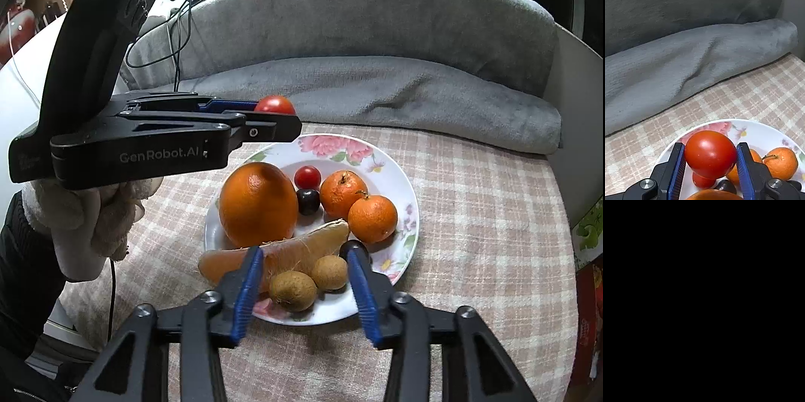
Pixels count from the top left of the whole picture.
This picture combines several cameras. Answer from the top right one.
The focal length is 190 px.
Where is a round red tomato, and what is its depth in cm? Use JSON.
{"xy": [710, 154], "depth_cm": 10.2}
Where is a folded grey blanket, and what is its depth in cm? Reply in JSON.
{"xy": [628, 80], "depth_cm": 21.4}
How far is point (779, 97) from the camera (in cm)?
29.6
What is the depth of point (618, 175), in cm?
18.2
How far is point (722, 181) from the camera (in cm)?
17.6
